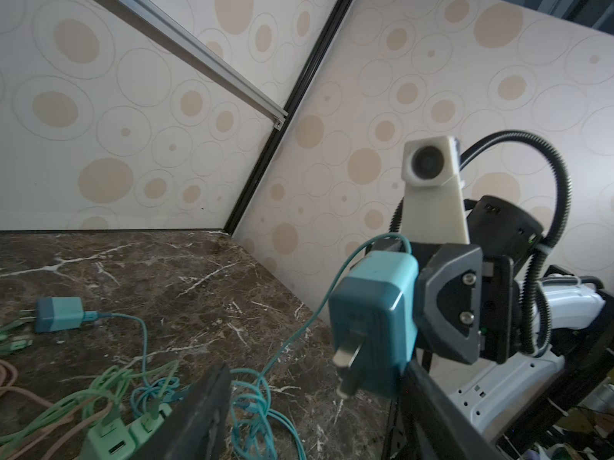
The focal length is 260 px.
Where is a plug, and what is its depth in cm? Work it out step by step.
Location: (59, 312)
Edges: (61, 297), (65, 329)
Size in pixels = sqrt((65 - 61)**2 + (329 - 297)**2) = 32 px
Real size ~ 4.3 cm
Distance = focal length * real size / size in pixels = 260 * 4.3 / 32 = 34.9 cm
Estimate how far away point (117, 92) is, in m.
0.495
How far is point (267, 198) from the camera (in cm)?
93.6
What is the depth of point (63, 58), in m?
0.412
